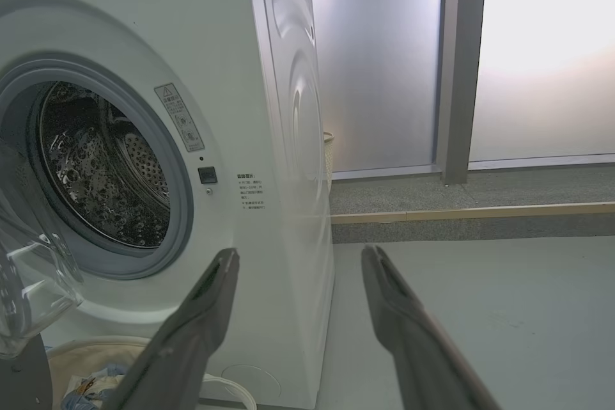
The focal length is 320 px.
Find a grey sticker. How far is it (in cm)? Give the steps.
Pixel: (166, 90)
Endpoints: (163, 85), (198, 149)
Apparent span = √((198 - 163)² + (149 - 85)²) = 73 px
True span ≈ 8.2 cm
Distance = focal length × true span / apparent span = 320 × 8.2 / 73 = 35.9 cm
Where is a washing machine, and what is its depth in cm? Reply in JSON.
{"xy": [140, 82], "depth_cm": 36.2}
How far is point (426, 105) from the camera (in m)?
1.216
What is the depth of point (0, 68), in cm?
38.4
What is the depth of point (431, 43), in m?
1.123
